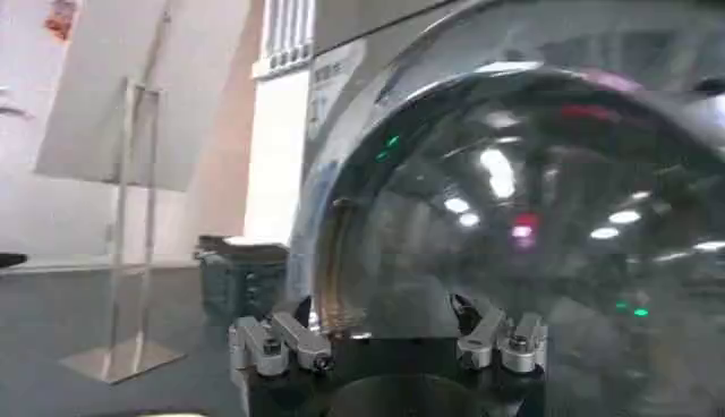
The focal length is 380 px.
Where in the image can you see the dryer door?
(510, 203)

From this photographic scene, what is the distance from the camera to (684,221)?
0.224m
